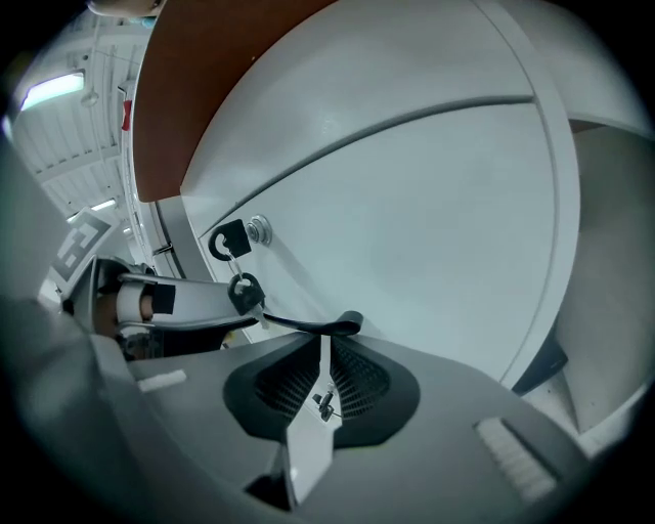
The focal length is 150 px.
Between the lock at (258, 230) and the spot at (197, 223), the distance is fourteen centimetres.
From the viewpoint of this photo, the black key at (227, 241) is nine centimetres away.
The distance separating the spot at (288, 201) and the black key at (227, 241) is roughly five centimetres.
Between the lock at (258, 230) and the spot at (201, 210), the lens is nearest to the lock at (258, 230).
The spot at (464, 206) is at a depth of four centimetres.
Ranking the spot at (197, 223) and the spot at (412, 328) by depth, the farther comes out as the spot at (197, 223).
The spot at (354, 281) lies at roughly eight centimetres from the camera.
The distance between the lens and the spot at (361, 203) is six centimetres.
